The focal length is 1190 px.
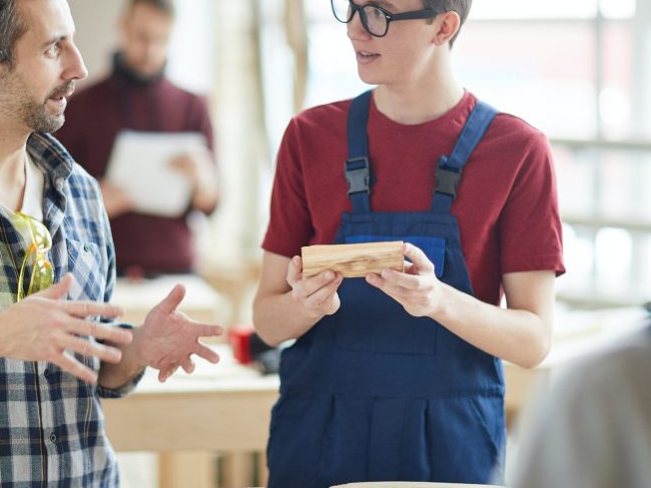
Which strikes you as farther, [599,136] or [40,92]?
[599,136]

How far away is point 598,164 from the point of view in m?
5.76

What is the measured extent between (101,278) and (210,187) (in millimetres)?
2762

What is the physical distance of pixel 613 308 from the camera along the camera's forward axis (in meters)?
5.59

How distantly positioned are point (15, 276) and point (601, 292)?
152 inches

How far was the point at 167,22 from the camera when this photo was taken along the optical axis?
5.32 metres

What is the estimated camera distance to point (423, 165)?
2494mm

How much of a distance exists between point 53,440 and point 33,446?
0.04 m

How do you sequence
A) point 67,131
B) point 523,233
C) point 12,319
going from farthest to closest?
point 67,131 > point 523,233 > point 12,319

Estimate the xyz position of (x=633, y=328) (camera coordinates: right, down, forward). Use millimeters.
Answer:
(303, 84, 1192)

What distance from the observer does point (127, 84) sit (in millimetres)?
5396

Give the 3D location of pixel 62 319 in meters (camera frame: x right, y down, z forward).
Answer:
(-0.45, 0.13, 2.05)

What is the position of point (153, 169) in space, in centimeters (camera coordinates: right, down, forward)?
(-76, -33, 527)

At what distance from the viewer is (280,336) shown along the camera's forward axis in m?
2.53

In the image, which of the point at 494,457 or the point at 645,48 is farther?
the point at 645,48

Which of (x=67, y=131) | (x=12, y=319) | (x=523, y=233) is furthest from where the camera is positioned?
(x=67, y=131)

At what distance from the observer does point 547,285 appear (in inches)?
96.4

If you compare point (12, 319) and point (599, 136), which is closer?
point (12, 319)

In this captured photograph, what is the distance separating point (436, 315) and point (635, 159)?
11.6 ft

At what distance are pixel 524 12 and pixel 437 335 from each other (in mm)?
3906

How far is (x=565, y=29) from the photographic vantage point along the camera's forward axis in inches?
232

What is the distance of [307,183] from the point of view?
2553mm

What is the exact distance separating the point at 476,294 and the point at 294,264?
412mm
